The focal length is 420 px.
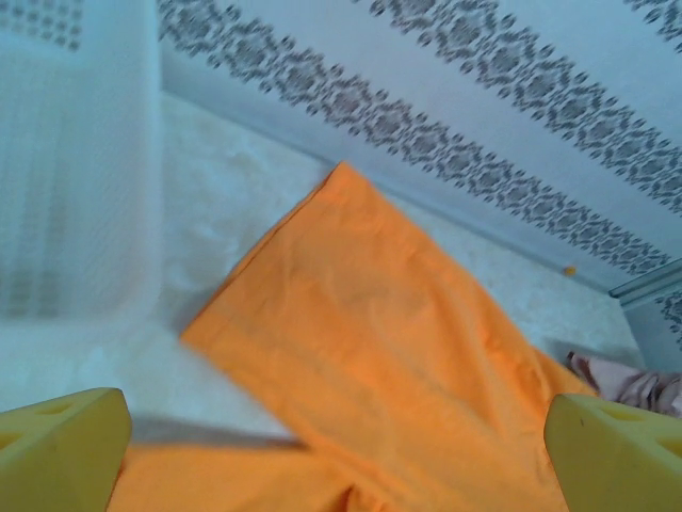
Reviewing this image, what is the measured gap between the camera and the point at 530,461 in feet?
1.385

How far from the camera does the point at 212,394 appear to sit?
31.5 cm

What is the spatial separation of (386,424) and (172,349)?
0.611ft

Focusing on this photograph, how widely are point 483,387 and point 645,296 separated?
0.563 m

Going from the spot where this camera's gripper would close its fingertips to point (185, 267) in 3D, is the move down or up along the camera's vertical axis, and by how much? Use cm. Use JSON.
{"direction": "up", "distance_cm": 2.8}

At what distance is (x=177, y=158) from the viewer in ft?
1.338

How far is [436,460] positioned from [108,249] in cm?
31.1

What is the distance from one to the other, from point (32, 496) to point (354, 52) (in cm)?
45.7

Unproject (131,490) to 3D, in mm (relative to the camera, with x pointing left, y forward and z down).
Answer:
(117, 240, 133)

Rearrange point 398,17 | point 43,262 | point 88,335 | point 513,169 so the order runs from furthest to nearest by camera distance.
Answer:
1. point 513,169
2. point 398,17
3. point 43,262
4. point 88,335

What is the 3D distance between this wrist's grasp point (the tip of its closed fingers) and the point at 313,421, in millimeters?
256

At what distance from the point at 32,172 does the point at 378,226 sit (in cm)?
33.3

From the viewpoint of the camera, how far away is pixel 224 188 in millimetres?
420

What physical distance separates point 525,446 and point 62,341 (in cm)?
43.2

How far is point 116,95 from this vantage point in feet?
1.047

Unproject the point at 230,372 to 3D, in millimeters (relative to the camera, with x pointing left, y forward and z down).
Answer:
(80, 326, 88)

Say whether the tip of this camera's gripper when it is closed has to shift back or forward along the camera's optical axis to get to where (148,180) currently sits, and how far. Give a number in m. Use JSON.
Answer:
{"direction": "forward", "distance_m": 0.158}

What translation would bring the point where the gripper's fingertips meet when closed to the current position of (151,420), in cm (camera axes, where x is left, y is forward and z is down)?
(12.5, 19.1, 7.6)

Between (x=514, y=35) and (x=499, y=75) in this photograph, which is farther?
(x=499, y=75)

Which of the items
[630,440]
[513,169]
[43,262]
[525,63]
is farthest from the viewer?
[513,169]

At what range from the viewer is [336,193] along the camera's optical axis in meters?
0.483

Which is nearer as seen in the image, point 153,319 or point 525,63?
point 153,319

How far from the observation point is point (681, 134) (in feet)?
1.731

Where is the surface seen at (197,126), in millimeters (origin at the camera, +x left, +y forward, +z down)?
(145, 444, -142)

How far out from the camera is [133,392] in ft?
0.944

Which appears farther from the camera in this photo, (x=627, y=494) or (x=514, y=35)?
(x=514, y=35)

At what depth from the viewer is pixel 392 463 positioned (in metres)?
0.341
